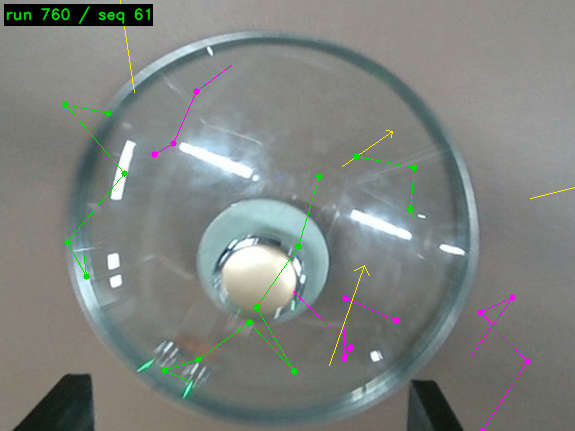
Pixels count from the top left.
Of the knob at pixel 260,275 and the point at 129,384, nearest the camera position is the knob at pixel 260,275.
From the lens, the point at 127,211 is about 32cm away.
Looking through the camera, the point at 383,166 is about 31cm away.
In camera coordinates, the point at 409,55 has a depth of 29cm.
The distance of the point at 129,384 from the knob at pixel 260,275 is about 14cm.
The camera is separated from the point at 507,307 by 33cm.
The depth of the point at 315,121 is 30cm.
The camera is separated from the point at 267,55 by 30cm.
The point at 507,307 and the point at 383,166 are 12cm apart.
